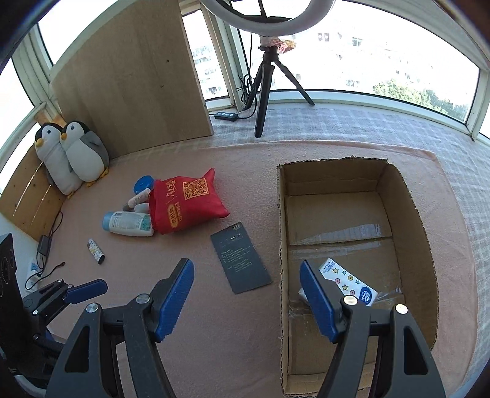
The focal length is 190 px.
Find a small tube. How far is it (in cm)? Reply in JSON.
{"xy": [139, 197], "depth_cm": 33.0}
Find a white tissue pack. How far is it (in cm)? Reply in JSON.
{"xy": [349, 281], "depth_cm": 16.8}
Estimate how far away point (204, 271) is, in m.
0.246
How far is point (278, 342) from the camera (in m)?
0.179
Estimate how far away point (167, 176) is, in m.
0.370
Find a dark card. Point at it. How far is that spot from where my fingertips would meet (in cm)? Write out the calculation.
Where the fingertips would meet: at (247, 264), depth ≈ 12.9 cm
Dark card: at (240, 257), depth ≈ 24.6 cm
Forward = object depth - fingertip depth = 24.6 - 12.9 = 11.7 cm
Right of the fingertips ≈ -0.8 cm
Down from the fingertips ≈ 2.3 cm
Distance = √(forward² + right² + down²) = √(11.7² + (-0.8)² + 2.3²) = 12.0 cm
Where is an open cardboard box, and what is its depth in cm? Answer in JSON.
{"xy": [408, 220], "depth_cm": 17.2}
